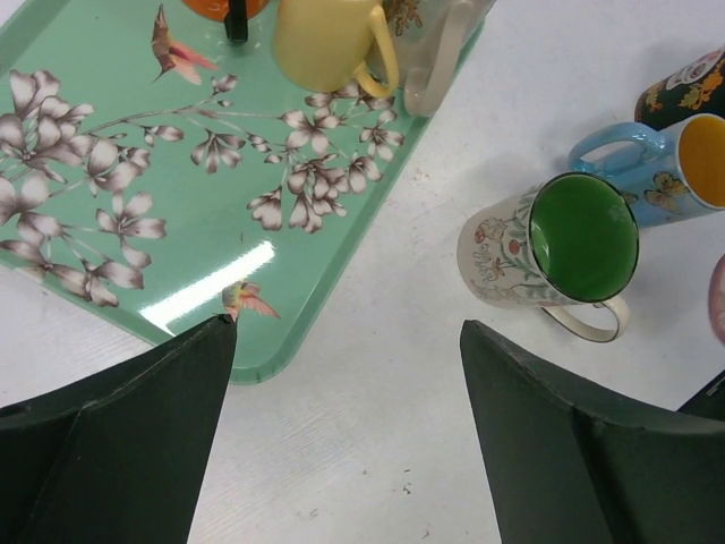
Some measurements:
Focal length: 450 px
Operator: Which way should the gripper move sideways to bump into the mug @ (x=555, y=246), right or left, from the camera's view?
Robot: Right.
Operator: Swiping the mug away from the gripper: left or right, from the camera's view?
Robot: Right.
